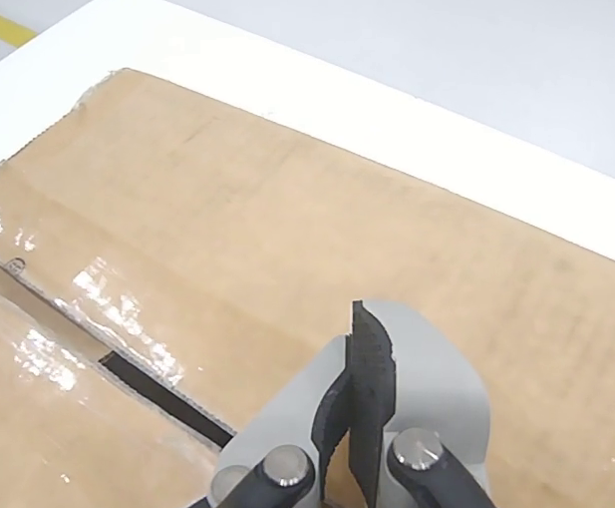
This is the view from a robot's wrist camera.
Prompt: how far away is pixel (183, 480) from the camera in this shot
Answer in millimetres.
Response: about 128 mm

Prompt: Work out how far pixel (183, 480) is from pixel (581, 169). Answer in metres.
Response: about 0.393 m

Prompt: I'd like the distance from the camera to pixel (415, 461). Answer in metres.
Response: about 0.077 m

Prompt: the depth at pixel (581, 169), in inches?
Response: about 15.3 in

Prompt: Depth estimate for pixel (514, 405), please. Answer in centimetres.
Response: about 12.7 cm

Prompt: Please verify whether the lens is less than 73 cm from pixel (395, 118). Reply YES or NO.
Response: YES

